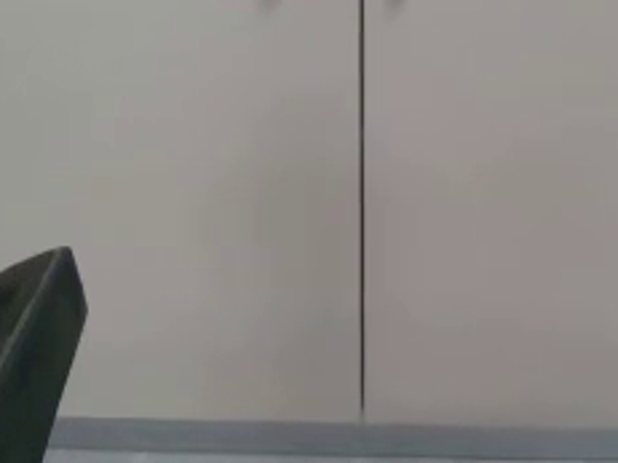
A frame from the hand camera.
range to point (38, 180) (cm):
72.3
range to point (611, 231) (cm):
71.6
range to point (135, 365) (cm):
84.8
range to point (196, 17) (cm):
63.0
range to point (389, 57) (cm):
64.0
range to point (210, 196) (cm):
72.3
